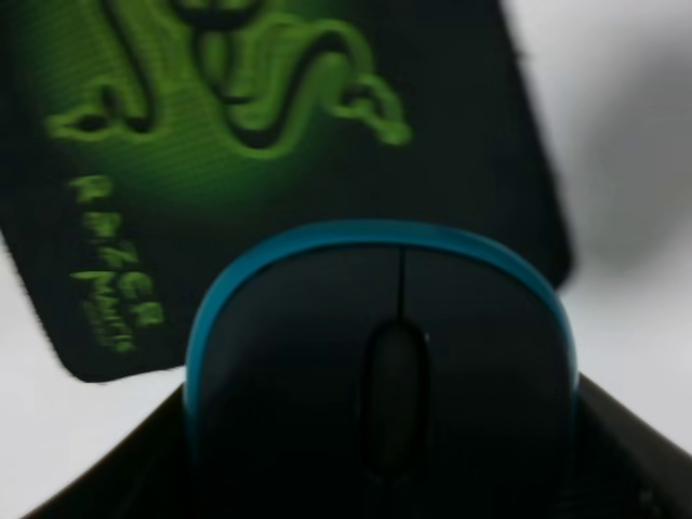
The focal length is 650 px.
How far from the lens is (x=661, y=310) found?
0.241 metres

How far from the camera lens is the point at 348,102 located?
9.65 inches

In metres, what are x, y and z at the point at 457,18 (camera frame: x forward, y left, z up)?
(0.227, -0.036, 0.084)

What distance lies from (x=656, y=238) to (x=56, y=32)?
0.244 meters

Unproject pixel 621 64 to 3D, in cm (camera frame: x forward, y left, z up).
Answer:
(21.9, -8.9, 6.6)

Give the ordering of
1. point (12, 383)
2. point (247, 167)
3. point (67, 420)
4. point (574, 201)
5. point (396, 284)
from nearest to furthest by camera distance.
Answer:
point (396, 284) → point (67, 420) → point (574, 201) → point (247, 167) → point (12, 383)

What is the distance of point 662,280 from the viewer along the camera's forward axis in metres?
0.237

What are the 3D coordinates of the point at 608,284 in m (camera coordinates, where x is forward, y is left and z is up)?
(0.243, -0.094, -0.008)

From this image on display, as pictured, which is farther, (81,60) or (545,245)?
(81,60)

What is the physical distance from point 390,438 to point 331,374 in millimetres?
11

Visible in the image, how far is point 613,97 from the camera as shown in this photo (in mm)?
222

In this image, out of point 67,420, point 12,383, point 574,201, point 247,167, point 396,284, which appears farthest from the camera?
point 12,383

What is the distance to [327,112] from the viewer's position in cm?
24.8

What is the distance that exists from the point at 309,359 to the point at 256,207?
0.192 metres

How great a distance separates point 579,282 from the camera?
0.805 feet

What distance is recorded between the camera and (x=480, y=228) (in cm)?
24.7

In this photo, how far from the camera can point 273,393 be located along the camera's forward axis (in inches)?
3.32

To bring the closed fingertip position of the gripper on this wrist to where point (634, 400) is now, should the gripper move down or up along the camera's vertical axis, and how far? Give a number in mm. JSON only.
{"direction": "down", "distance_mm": 23}

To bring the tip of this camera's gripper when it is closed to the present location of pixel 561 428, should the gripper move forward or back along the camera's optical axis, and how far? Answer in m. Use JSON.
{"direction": "back", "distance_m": 0.035}

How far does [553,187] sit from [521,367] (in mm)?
164

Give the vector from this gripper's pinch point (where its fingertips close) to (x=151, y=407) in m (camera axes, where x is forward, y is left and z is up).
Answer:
(0.196, 0.100, -0.039)

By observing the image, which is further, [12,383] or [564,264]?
[12,383]

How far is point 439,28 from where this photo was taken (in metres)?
0.229

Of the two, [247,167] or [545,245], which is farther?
[247,167]

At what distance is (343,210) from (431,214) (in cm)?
3.5

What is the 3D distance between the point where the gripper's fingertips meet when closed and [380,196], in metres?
0.142
